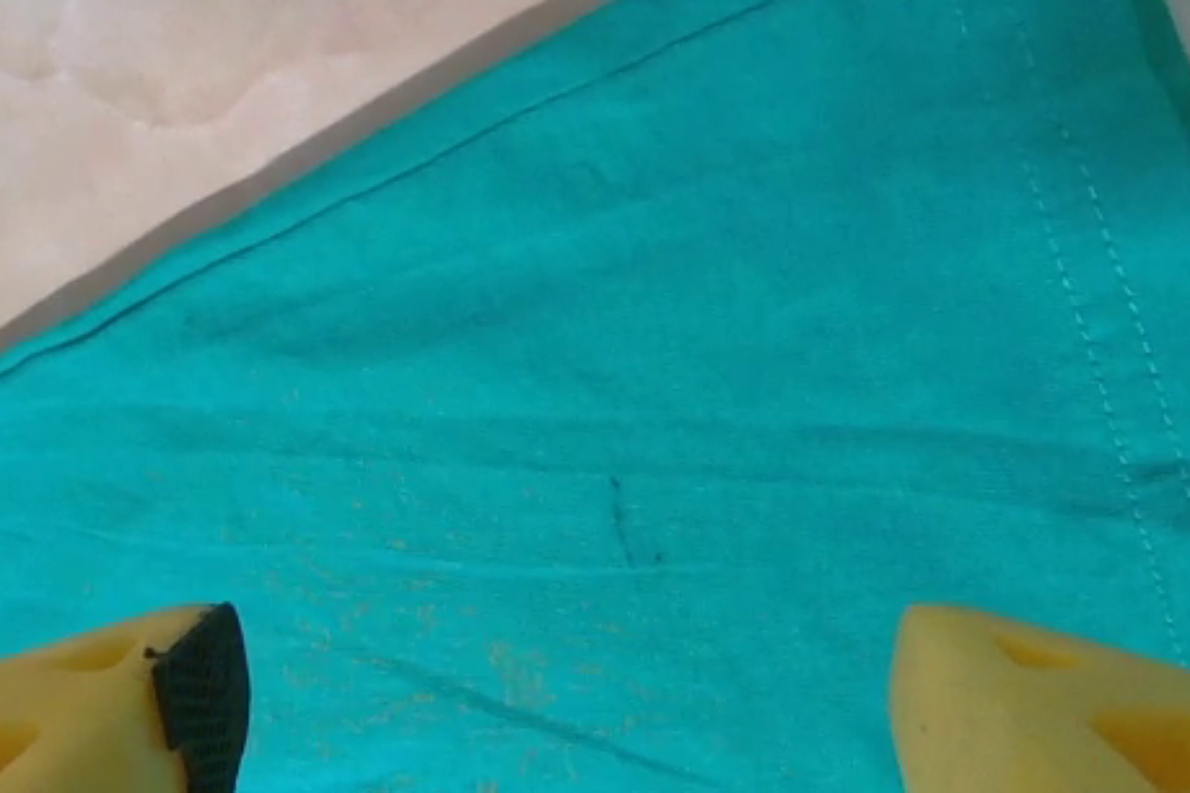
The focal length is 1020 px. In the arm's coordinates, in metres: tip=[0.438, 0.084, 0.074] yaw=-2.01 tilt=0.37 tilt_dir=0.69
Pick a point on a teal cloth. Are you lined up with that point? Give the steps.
Teal cloth: pixel (810, 299)
Where the gripper would land: (704, 396)
Error right in the picture: about 0.014 m
Error up in the picture: about 0.017 m
Picture right, in the arm's axes = (cos(yaw), sin(yaw)) = (cos(-2.01), sin(-2.01)) = (-0.425, -0.905)
Picture up, in the arm's axes = (-sin(yaw), cos(yaw)) = (0.905, -0.425)
Move = error right * picture right + error up * picture up = 0.014 * (-0.425, -0.905) + 0.017 * (0.905, -0.425) = (0.009, -0.020) m
New position = tip + move = (0.438, 0.084) + (0.009, -0.020) = (0.447, 0.064) m
Length of the move = sqrt(0.009^2 + (-0.020)^2) = 0.022 m
Lined up (within 0.02 m)? 0.022 >= 0.02, so no
